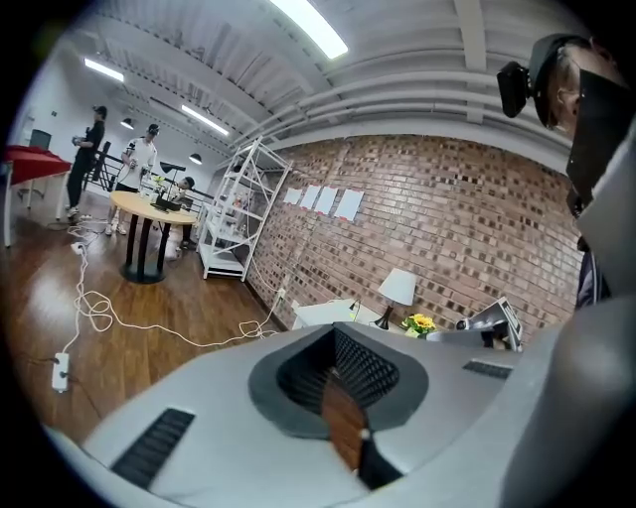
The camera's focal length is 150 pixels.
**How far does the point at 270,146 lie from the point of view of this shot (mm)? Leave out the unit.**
2846

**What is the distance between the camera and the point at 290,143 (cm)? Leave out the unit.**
233.1

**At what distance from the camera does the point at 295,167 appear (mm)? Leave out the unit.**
2013

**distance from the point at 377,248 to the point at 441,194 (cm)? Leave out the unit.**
63.9

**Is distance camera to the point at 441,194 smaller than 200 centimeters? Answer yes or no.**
Yes

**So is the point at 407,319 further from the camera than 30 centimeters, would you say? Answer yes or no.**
Yes

